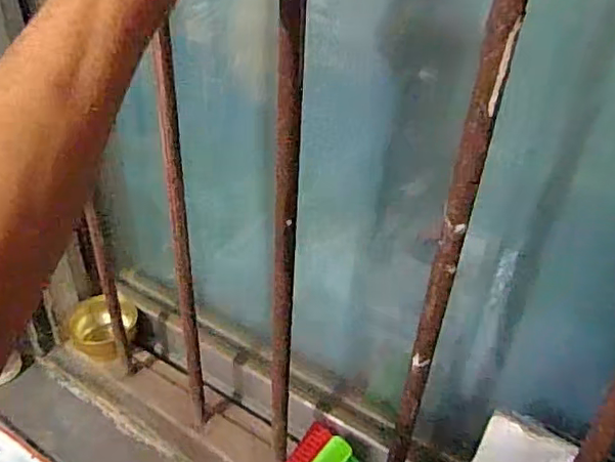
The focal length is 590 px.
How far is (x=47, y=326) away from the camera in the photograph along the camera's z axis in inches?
32.52

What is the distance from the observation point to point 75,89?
0.220 meters

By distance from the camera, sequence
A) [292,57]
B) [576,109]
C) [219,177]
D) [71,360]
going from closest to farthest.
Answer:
[292,57] < [576,109] < [219,177] < [71,360]

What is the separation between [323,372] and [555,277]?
0.301 metres

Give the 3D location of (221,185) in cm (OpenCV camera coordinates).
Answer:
(-10.9, -5.6, 73.2)

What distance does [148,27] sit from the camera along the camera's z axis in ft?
0.793

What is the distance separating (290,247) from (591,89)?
0.849 ft

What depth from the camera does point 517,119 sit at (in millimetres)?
517

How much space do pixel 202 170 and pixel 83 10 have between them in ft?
1.661

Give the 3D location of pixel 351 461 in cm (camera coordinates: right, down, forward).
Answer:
(4.7, 25.4, 65.2)

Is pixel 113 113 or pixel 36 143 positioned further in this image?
pixel 113 113

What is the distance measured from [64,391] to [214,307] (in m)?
0.254

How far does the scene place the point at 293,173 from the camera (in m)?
0.451

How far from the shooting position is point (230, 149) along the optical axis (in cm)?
71.4

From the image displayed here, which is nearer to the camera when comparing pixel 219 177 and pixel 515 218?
pixel 515 218

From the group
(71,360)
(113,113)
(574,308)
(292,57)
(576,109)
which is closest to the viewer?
(113,113)

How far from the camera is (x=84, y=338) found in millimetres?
815

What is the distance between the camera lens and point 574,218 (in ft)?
1.690

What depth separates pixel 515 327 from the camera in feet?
1.936

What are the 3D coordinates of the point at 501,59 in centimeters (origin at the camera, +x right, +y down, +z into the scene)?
(10.1, -8.9, 31.9)

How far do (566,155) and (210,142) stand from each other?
1.284 feet

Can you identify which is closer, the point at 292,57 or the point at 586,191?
the point at 292,57

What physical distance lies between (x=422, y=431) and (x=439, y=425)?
0.83 inches
